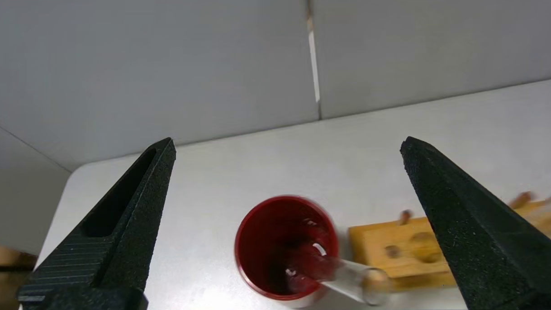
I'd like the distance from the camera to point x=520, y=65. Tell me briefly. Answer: 345 mm.
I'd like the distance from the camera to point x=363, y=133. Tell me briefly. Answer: 377 mm.
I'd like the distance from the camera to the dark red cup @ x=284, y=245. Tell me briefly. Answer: 306 mm.
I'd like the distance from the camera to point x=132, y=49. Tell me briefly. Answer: 298 mm.
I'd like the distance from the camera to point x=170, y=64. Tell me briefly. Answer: 316 mm.
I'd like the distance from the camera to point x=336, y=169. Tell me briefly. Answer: 357 mm.
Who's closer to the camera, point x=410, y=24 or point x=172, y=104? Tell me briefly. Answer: Going with point x=410, y=24.
